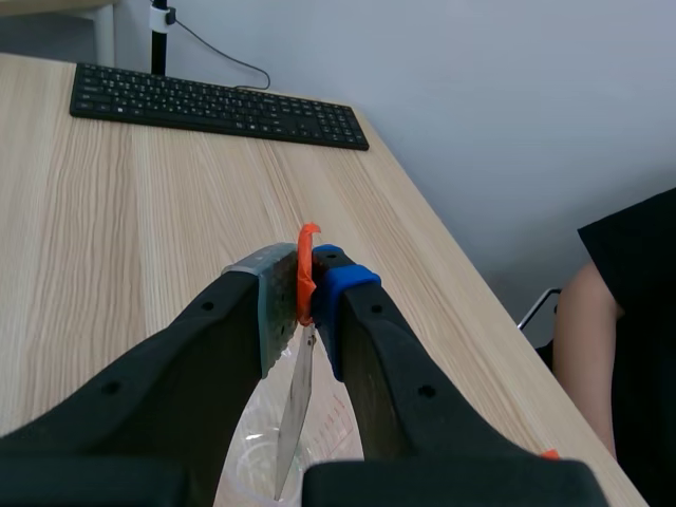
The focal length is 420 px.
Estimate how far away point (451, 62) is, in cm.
68.5
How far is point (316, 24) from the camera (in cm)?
72.7
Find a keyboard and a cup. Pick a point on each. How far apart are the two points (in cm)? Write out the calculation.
Keyboard: at (212, 106), depth ≈ 59.2 cm
Cup: at (255, 465), depth ≈ 29.1 cm
Offset in the image plane ≈ 38.2 cm
Depth offset = 59.2 − 29.1 = 30.1 cm
Total distance = √(offset in the image plane² + depth offset²) = √(38.2² + 30.1²) = 48.6 cm
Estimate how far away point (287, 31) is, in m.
0.751
